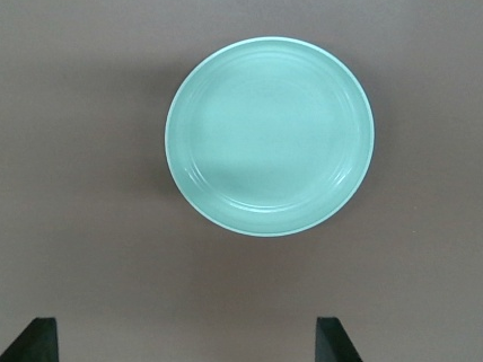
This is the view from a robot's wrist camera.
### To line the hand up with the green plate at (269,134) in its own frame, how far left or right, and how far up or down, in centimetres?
right by 6.3 centimetres / up by 6.5 centimetres

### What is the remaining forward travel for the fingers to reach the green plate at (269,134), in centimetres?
27.7 centimetres

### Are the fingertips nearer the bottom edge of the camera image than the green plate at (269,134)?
yes

